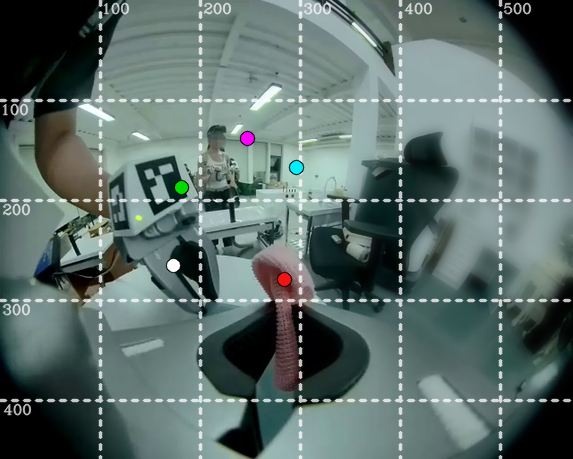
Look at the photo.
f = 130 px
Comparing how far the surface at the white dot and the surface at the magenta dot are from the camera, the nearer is the surface at the white dot.
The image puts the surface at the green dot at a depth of 0.4 feet.
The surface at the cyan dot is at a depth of 18.7 feet.
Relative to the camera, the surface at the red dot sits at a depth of 0.3 feet.
